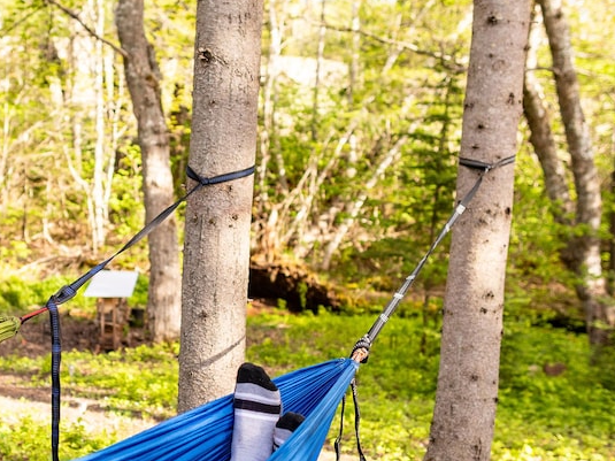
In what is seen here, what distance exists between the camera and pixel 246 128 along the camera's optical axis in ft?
6.74

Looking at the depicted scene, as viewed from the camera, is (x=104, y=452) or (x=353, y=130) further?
(x=353, y=130)

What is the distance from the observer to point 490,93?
2.47 meters

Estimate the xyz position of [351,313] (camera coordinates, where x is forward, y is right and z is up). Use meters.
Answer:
(8.22, 0.44, -0.91)

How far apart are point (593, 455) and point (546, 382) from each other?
1285 millimetres

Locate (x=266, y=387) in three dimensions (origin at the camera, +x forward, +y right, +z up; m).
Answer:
(1.90, -0.11, -0.41)

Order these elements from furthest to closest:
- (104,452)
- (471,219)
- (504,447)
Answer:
(504,447), (471,219), (104,452)

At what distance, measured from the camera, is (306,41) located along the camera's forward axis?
49.6ft

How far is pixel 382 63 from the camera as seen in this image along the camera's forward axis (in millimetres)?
10021

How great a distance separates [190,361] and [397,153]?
766 cm

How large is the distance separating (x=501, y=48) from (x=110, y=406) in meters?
3.03

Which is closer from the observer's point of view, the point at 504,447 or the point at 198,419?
the point at 198,419

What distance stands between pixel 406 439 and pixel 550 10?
130 inches

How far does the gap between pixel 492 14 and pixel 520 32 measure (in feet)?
0.33

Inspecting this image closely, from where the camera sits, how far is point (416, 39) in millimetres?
9758

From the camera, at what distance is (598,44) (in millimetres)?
9745

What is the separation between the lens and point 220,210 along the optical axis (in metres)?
2.02

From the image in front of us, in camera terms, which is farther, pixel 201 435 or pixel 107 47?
pixel 107 47

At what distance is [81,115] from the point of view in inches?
374

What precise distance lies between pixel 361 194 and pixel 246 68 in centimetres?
737

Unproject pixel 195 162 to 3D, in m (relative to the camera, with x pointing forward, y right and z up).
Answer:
(2.03, -0.31, 0.19)

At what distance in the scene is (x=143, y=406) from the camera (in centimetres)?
437

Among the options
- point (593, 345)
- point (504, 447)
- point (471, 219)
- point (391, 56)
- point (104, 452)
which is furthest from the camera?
point (391, 56)
